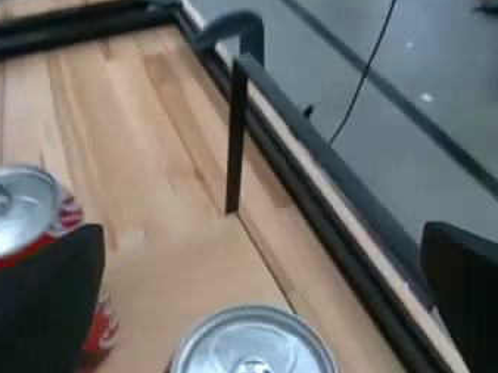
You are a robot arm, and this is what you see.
Question: Would the test x < width / 2 evaluate to true for the red can at x=9, y=213?
Answer: yes

Question: Pushed sideways the short way to the frame's border, which border does the red can at x=9, y=213 hit, right or left?
Answer: left

